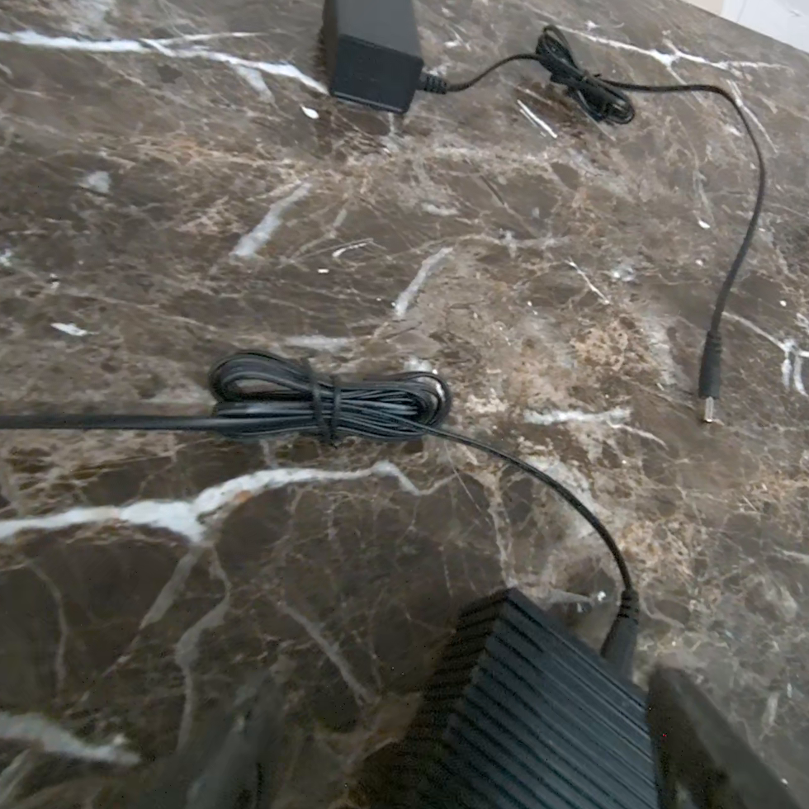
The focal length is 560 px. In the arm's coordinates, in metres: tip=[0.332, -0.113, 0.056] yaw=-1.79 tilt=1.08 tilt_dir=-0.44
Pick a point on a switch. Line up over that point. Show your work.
Switch: pixel (534, 749)
Spot straight below the gripper: (378, 724)
Error right in the picture ≈ 0.028 m
Error up in the picture ≈ -0.005 m
Picture right, in the arm's axes = (cos(yaw), sin(yaw)) = (cos(-1.79), sin(-1.79)) = (-0.217, -0.976)
Picture up, in the arm's axes = (-sin(yaw), cos(yaw)) = (0.976, -0.217)
Move = error right × picture right + error up × picture up = 0.028 × (-0.217, -0.976) + (-0.005) × (0.976, -0.217) = (-0.011, -0.026) m
Target = tip + move = (0.332, -0.113) + (-0.011, -0.026) = (0.321, -0.139) m
Length of the move = √((-0.011)² + (-0.026)²) = 0.028 m
Lined up before the move (within 0.02 m)? 0.028 ≥ 0.02, so no
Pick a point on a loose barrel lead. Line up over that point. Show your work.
Loose barrel lead: pixel (711, 396)
Spot straight below the gripper: (378, 724)
Error right in the picture ≈ 0.127 m
Error up in the picture ≈ 0.109 m
Picture right, in the arm's axes = (cos(yaw), sin(yaw)) = (cos(-1.79), sin(-1.79)) = (-0.217, -0.976)
Picture up, in the arm's axes = (-sin(yaw), cos(yaw)) = (0.976, -0.217)
Move = error right × picture right + error up × picture up = 0.127 × (-0.217, -0.976) + 0.109 × (0.976, -0.217) = (0.079, -0.148) m
Target = tip + move = (0.332, -0.113) + (0.079, -0.148) = (0.411, -0.261) m
Length of the move = √(0.079² + (-0.148)²) = 0.168 m
Lined up before the move (within 0.02 m)? 0.168 ≥ 0.02, so no
